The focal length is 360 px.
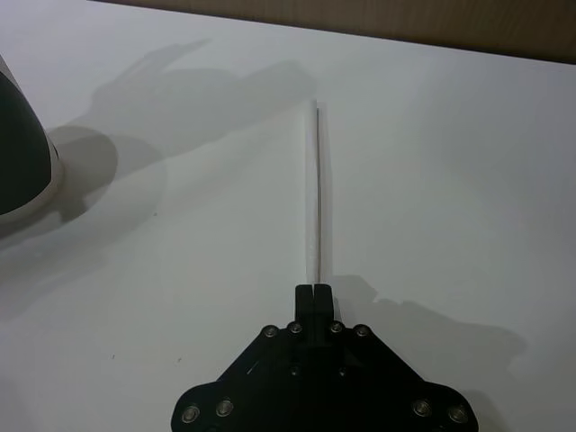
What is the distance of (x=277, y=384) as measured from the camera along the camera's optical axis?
0.110 meters

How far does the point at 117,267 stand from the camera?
0.630 ft

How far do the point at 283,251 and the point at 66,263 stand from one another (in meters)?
0.120

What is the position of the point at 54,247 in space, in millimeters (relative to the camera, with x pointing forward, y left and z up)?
(199, 133, -18)

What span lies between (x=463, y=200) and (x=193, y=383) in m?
0.183

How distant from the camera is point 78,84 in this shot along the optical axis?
11.18 inches

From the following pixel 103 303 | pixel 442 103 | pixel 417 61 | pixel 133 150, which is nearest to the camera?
pixel 103 303

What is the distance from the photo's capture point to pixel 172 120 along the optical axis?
25.7 cm

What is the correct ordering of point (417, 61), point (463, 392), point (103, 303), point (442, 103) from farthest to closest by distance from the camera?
point (417, 61)
point (442, 103)
point (103, 303)
point (463, 392)

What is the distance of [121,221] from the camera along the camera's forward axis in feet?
0.682

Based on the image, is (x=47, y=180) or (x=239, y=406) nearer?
(x=239, y=406)

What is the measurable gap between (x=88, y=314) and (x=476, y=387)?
190mm

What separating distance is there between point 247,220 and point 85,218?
9.7 cm

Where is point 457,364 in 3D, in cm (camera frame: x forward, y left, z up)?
(16.4, -7.9, -7.0)

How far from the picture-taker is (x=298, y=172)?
0.749ft

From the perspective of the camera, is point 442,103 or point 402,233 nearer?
point 402,233

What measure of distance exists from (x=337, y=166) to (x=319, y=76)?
98 millimetres

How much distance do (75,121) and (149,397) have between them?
0.672ft

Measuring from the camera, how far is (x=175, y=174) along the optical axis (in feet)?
0.749

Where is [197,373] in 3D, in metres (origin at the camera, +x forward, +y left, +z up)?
(0.162, 0.043, -0.072)

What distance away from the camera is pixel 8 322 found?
176mm

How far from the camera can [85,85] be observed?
283mm
